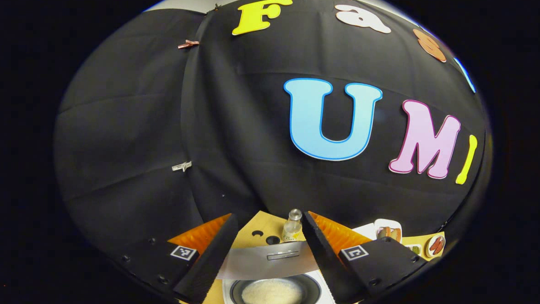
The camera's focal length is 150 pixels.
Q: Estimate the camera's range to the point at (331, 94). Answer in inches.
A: 16.0 inches, roughly.
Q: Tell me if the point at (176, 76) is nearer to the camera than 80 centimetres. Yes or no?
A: Yes
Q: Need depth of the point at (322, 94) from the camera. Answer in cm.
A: Looks like 41.6 centimetres.
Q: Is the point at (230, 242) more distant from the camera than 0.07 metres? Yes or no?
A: Yes
